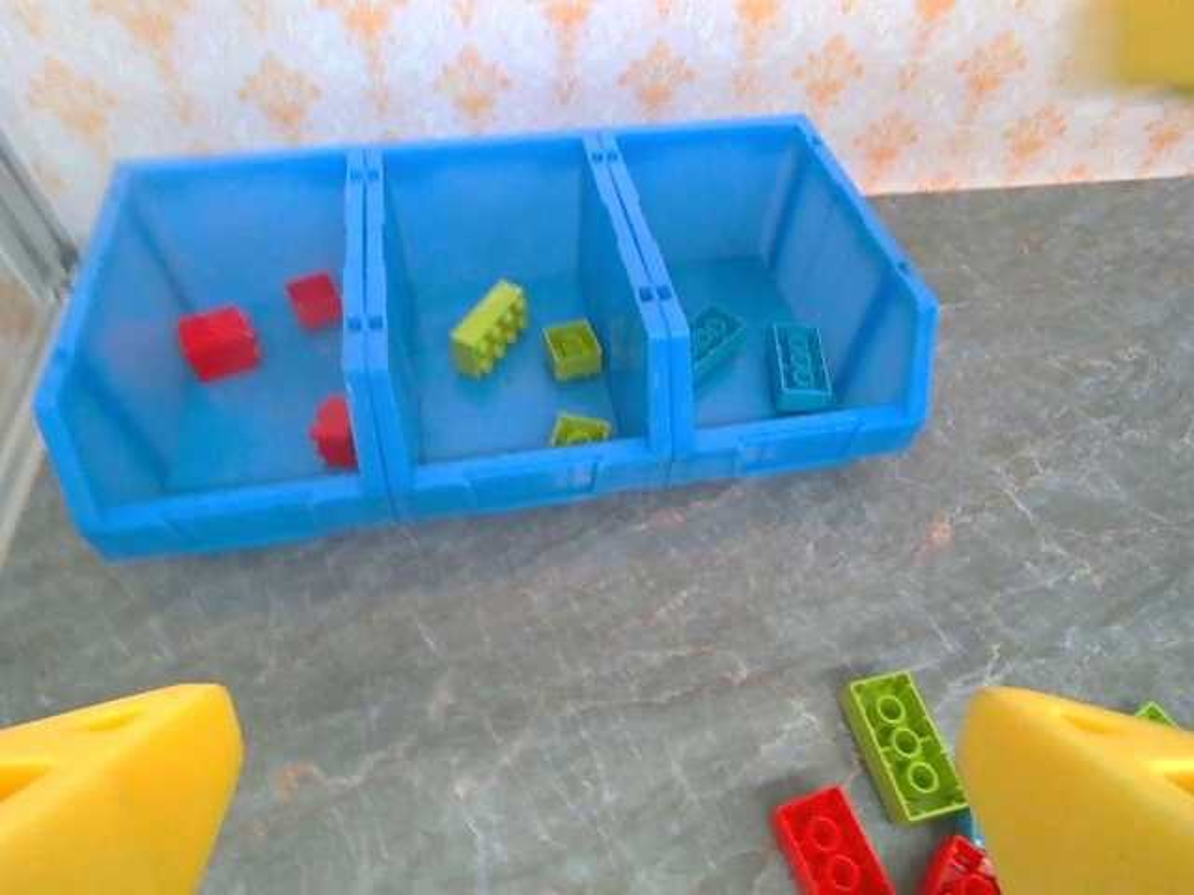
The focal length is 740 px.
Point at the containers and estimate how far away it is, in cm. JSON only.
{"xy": [523, 474], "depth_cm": 39.4}
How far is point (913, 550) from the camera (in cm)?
43.3
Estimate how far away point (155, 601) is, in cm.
39.8
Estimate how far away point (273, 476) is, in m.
0.447
